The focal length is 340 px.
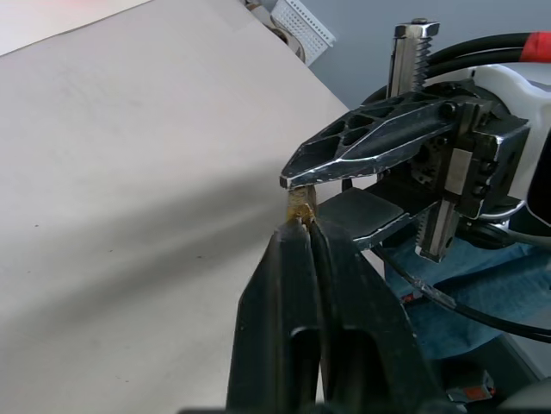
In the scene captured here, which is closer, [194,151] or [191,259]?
[191,259]

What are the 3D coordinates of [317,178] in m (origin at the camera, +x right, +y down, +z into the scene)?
(0.013, -0.009, 0.105)

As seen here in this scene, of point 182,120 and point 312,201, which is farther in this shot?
point 182,120

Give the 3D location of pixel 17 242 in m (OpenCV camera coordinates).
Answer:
(-0.120, 0.016, 0.157)

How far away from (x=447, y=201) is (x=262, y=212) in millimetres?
172

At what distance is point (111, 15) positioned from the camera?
28.2 centimetres

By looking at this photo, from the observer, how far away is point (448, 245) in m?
0.16

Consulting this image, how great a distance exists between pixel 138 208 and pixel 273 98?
9.82 inches

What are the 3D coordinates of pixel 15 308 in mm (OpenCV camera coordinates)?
(-110, 42, 142)

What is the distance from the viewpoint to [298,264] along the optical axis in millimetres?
71

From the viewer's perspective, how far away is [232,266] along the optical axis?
24.0 centimetres

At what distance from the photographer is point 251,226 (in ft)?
0.90

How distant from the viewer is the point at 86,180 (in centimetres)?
19.9

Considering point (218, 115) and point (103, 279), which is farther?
point (218, 115)

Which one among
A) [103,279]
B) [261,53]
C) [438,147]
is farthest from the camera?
[261,53]

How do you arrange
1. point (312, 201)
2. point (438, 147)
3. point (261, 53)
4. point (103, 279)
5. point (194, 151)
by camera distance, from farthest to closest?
1. point (261, 53)
2. point (194, 151)
3. point (103, 279)
4. point (438, 147)
5. point (312, 201)

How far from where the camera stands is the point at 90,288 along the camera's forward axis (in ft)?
0.55

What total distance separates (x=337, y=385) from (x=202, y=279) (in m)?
0.16

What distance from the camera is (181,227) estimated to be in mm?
228

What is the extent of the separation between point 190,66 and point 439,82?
0.25 meters

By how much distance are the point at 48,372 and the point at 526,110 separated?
0.21 m

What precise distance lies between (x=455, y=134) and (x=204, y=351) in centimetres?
16.5

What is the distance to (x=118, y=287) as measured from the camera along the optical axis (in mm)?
179
